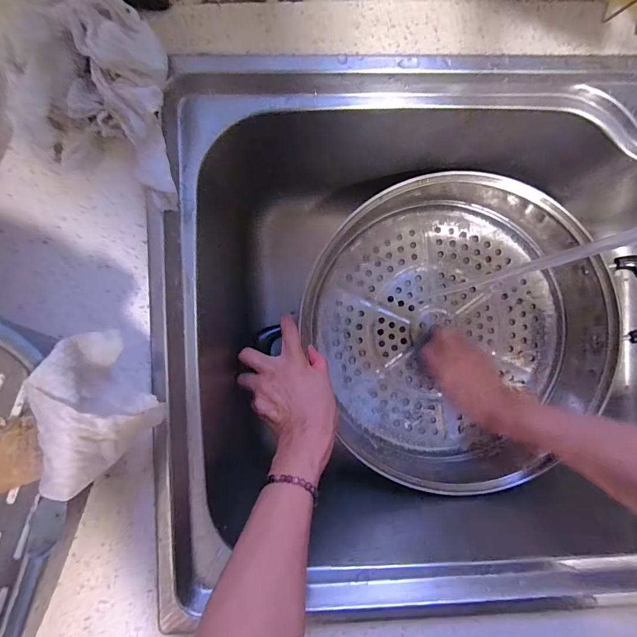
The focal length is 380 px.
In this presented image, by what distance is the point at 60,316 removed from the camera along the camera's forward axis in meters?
0.300

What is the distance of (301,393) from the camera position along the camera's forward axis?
385mm

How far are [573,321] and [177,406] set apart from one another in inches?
19.62

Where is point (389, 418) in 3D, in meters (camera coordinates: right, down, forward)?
(0.097, 0.137, 0.515)

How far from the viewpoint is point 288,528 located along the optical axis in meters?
0.287

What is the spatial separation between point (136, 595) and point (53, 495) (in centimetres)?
17.0

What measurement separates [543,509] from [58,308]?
542 millimetres

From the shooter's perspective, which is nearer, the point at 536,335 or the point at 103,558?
the point at 103,558

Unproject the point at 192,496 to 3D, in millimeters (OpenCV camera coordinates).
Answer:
(-102, 146, 313)

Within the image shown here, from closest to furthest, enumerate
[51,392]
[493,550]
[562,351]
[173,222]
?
[51,392] < [173,222] < [493,550] < [562,351]

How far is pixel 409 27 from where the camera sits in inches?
12.19

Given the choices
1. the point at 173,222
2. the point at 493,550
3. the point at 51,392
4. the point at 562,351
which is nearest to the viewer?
the point at 51,392

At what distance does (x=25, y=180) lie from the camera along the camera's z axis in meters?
0.305

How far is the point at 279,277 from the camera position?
0.499m

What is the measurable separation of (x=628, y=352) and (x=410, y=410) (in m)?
0.301

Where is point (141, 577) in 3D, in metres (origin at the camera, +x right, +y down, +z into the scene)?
(-0.142, 0.208, 0.309)

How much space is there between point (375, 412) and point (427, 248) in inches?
9.31

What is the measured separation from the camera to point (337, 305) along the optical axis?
517 millimetres

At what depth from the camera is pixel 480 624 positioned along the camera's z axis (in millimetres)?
313

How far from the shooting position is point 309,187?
0.495 meters

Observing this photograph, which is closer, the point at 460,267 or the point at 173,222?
the point at 173,222

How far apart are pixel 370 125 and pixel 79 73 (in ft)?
1.057

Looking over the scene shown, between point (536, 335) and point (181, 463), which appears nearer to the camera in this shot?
point (181, 463)
